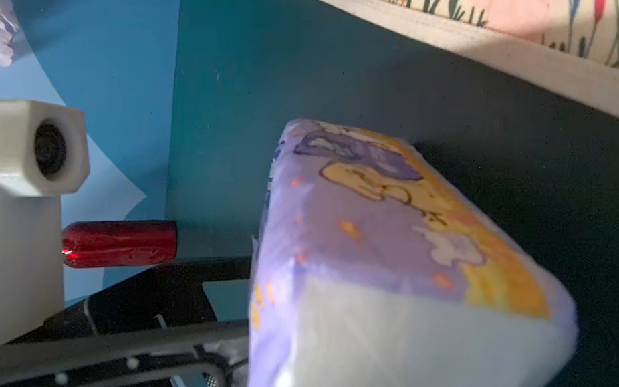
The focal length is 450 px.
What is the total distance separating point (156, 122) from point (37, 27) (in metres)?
0.155

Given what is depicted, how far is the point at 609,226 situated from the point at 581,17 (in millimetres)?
58

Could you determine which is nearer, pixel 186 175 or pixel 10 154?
pixel 10 154

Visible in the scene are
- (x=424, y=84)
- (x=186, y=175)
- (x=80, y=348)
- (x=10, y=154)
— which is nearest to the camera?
(x=80, y=348)

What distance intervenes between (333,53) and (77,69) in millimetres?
443

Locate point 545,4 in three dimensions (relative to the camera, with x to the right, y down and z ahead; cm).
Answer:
(7.5, -5.6, 13.6)

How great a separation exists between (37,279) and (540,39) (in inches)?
7.51

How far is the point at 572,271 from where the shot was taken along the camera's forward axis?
0.127 metres

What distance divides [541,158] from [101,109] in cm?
57.5

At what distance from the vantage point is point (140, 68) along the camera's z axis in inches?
23.82

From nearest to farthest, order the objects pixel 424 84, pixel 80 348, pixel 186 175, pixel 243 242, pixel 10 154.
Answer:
pixel 80 348 → pixel 10 154 → pixel 424 84 → pixel 243 242 → pixel 186 175

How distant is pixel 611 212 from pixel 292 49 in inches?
8.68

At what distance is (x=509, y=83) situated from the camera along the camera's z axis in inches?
5.96

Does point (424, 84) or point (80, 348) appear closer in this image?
point (80, 348)

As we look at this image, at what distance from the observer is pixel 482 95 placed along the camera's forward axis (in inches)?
6.35

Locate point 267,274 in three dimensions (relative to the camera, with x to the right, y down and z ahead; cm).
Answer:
(-0.7, 1.4, 8.2)

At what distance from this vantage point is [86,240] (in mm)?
522

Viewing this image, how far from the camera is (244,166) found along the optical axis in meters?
0.358

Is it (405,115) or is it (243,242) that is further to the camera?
(243,242)

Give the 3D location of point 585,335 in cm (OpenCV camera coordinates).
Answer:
(8.1, 3.9, 12.2)

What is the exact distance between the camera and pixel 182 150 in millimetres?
529

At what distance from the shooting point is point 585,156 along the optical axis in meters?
0.126

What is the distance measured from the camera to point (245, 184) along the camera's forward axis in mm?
356
